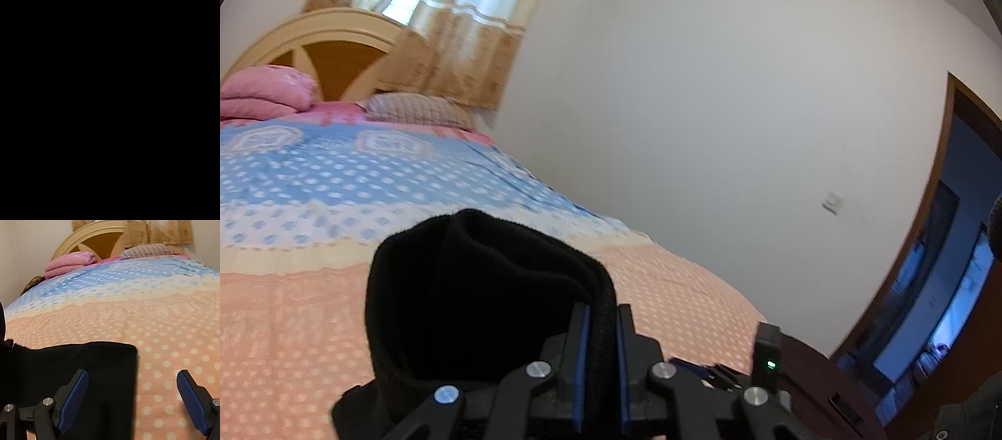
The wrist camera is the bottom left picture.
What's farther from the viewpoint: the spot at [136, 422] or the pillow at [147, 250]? That's the pillow at [147, 250].
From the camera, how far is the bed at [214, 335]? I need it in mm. It's about 169mm away.
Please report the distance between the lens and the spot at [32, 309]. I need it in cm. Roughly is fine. 62cm from the camera.
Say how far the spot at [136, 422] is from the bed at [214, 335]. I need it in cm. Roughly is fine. Straight line: 15cm.
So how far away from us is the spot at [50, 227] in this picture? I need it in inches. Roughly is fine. 63in.
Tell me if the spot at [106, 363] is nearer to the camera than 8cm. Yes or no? No
